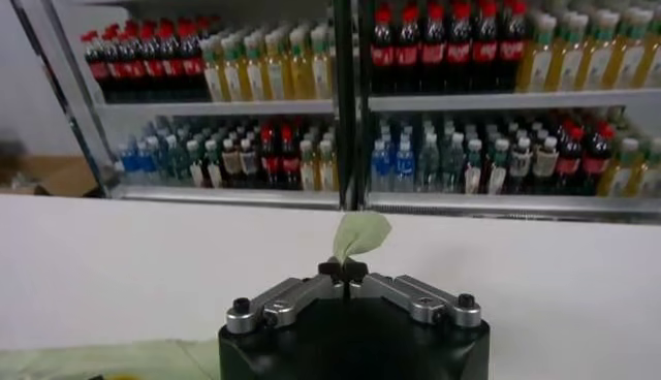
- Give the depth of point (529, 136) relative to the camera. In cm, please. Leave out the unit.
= 108.3
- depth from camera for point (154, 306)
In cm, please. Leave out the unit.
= 30.3
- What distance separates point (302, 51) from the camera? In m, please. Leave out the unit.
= 1.046
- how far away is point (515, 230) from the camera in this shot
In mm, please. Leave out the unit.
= 354
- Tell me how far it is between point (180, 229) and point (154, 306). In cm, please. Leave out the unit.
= 11.0
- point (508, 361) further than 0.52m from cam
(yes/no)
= No
